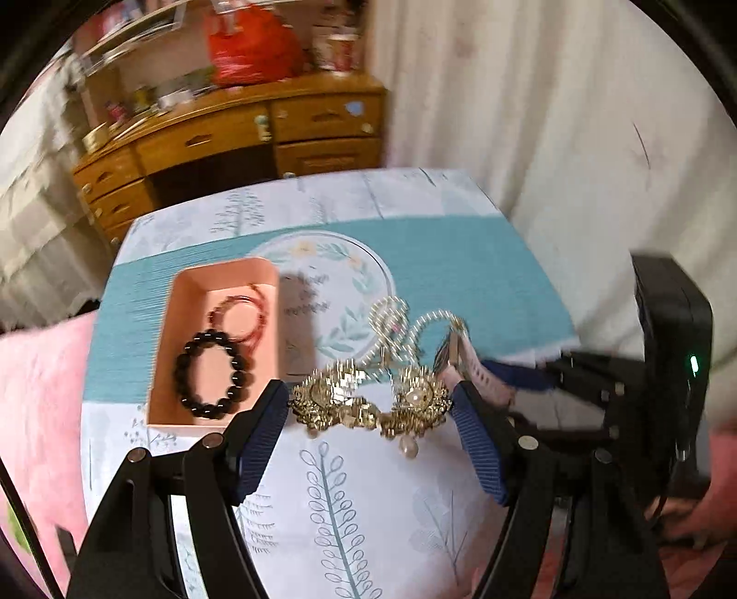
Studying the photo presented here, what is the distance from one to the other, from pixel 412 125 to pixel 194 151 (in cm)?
68.0

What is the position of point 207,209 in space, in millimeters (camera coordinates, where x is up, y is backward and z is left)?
(173, -397, 267)

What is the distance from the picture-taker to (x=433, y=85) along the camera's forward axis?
421 millimetres

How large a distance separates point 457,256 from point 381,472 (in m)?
0.277

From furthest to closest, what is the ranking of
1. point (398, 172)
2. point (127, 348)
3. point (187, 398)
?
point (398, 172)
point (127, 348)
point (187, 398)

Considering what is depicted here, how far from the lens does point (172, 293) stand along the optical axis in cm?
25.4

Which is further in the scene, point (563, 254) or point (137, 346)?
point (563, 254)

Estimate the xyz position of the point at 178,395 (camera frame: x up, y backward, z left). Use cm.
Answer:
(-8.3, -23.1, 18.9)

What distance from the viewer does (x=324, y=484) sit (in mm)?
211

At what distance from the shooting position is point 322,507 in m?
0.200

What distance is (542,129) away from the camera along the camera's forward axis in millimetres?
305

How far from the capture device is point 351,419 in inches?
4.59

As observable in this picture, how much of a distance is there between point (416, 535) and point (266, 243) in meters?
0.377

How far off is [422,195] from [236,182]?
724mm

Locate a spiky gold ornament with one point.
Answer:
(369, 401)

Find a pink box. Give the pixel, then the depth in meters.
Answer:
(184,295), 0.277 meters

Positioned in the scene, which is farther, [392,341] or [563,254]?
[563,254]

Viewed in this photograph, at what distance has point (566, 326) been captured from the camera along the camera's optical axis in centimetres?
31.0

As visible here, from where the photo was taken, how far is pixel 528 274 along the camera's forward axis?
1.157 feet
